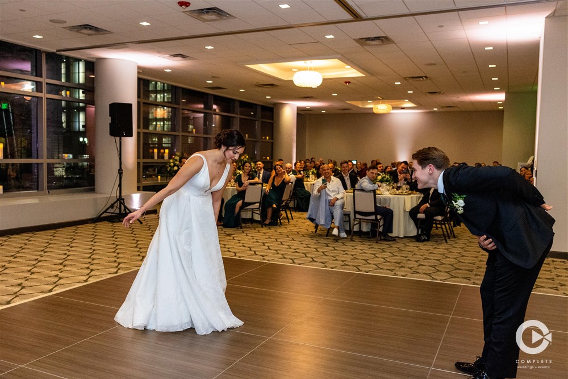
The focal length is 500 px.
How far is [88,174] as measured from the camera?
40.6ft

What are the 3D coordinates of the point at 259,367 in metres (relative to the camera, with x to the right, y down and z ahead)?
(-0.16, 1.21, 3.37)

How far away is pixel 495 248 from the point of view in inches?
109

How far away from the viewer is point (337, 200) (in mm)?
9172

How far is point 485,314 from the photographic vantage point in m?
3.13

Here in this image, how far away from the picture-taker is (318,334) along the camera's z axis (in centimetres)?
405

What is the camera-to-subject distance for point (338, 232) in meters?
9.21

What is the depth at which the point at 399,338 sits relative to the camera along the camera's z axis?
3.96 meters

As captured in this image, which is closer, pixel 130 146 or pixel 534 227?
pixel 534 227

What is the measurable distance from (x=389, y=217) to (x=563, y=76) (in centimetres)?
355

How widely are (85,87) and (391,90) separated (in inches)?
355

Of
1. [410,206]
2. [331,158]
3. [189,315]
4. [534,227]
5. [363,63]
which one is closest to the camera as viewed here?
[534,227]

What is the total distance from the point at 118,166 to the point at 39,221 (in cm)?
246

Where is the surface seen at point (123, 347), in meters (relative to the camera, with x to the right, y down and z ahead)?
(-1.20, 1.18, 3.70)

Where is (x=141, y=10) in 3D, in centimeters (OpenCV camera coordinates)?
(-213, -267, 738)

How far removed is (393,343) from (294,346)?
2.53ft

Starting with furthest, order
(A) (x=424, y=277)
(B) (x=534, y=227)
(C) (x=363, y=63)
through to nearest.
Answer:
(C) (x=363, y=63), (A) (x=424, y=277), (B) (x=534, y=227)

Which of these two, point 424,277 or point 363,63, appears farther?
point 363,63

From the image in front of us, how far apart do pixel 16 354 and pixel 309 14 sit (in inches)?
234

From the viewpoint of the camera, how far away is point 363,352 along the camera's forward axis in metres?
3.67

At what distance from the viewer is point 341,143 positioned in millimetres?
24312

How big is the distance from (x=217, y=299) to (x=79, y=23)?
245 inches

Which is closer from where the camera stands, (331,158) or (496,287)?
(496,287)
